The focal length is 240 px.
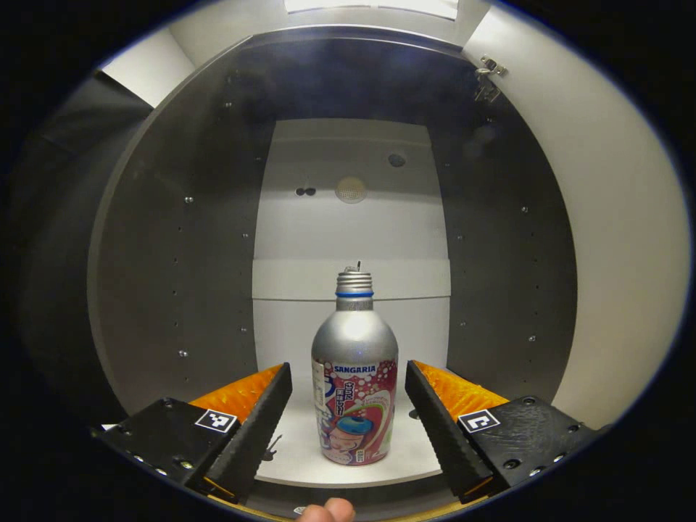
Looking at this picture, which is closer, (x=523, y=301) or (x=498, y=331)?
(x=523, y=301)

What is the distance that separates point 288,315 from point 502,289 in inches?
12.08

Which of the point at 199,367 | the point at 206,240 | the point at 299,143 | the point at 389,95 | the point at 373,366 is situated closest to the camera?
the point at 373,366

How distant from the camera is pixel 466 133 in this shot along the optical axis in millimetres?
273

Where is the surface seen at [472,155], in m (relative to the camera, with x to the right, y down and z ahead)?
(0.183, -0.179, 0.275)

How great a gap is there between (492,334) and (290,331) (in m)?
0.296

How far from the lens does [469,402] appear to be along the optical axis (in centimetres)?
8.1

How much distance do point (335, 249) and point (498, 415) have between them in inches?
13.32

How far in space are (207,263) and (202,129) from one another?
165 millimetres

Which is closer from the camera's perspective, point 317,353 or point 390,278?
point 317,353

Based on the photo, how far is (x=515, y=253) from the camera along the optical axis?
20.6 centimetres

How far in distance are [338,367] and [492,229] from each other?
0.842ft

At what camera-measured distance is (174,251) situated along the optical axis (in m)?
0.159

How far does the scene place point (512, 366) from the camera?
0.189 meters

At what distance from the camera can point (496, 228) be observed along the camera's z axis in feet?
0.798

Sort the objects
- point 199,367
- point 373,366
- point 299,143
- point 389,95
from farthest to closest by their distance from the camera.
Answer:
point 299,143, point 389,95, point 199,367, point 373,366

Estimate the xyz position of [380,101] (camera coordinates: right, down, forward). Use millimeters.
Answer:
(61, -359, 355)

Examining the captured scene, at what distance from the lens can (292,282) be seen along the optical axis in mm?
355

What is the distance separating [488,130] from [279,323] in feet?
1.456

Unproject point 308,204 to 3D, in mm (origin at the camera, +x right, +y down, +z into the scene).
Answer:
(-70, -113, 391)

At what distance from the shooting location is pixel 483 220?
10.62 inches

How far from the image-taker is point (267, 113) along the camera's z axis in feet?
1.140

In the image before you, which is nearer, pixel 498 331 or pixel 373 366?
pixel 373 366
